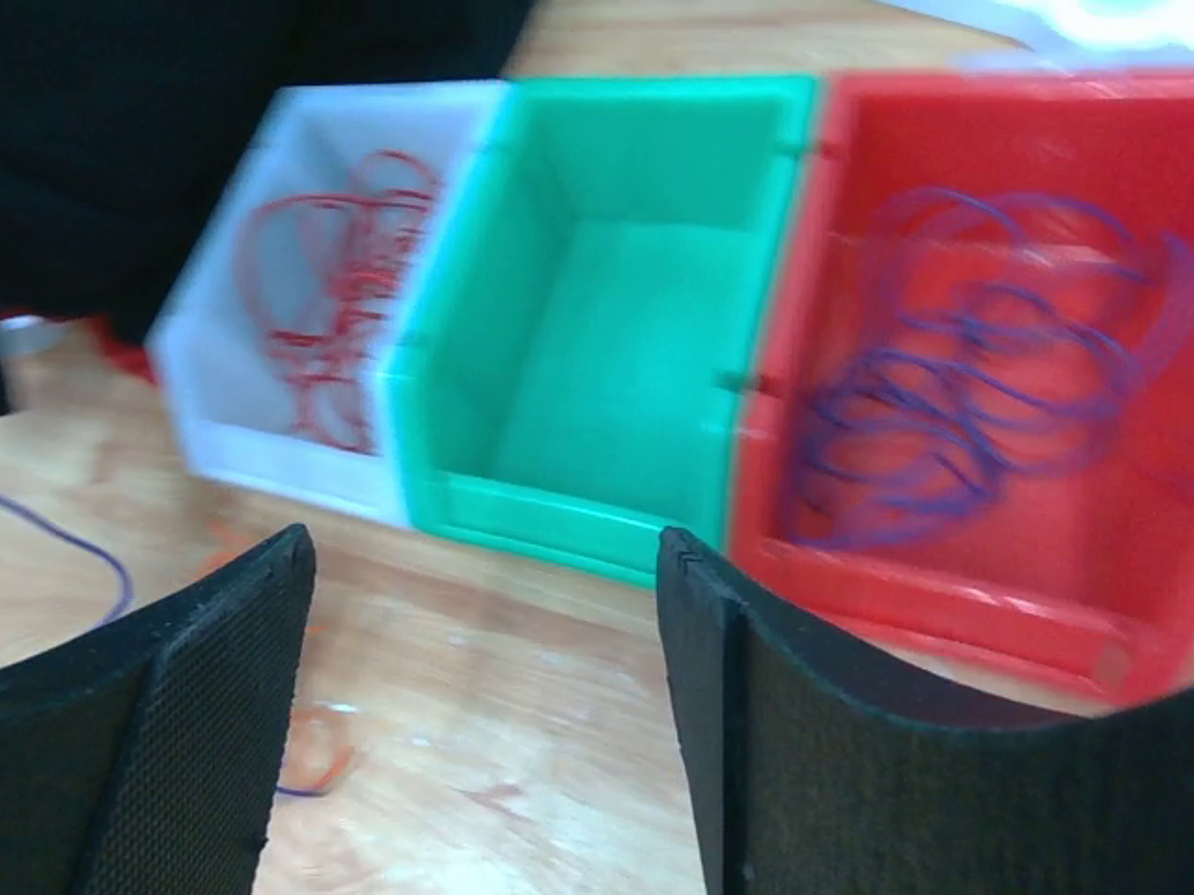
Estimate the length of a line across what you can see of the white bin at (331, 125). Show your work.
True span: about 18.6 cm
Edges: (264, 491), (356, 86)
Span in the image = sqrt((356 - 264)^2 + (491 - 86)^2) = 415 px
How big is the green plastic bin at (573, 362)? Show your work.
True span: about 18.2 cm
Edges: (536, 556), (638, 80)
Span in the image = sqrt((638 - 536)^2 + (556 - 80)^2) = 487 px
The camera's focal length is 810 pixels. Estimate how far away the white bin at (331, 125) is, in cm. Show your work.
Distance = focal length * true span / span in the image = 810 * 18.6 / 415 = 36.3 cm
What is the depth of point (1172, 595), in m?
0.198
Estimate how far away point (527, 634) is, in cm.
31.2
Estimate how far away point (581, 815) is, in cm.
27.8
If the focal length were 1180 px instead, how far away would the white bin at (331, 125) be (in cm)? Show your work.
Distance = focal length * true span / span in the image = 1180 * 18.6 / 415 = 52.9 cm
